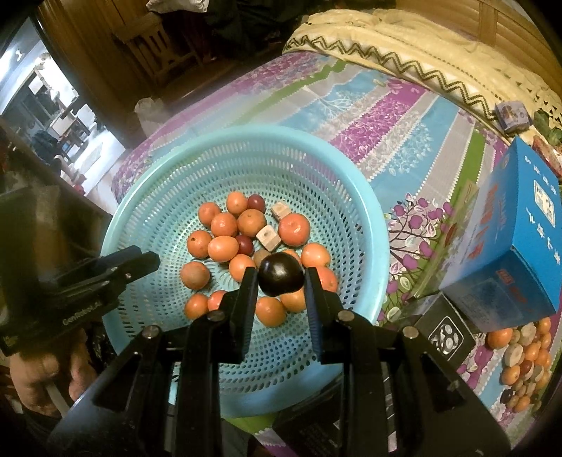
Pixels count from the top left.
**Question:** How much farther into the scene does the surface at [291, 300] lie than the dark plum at [281, 275]?
**Answer:** The surface at [291, 300] sits 13.0 cm further back.

**Question:** How far apart, point to point, are the surface at [315, 187] and the pale cut cubes at [269, 237]?
**Answer:** Just about 8.9 cm.

**Question:** What is the distance between the camera and the striped bedspread at [386, 116]?
**Answer:** About 39.5 cm.

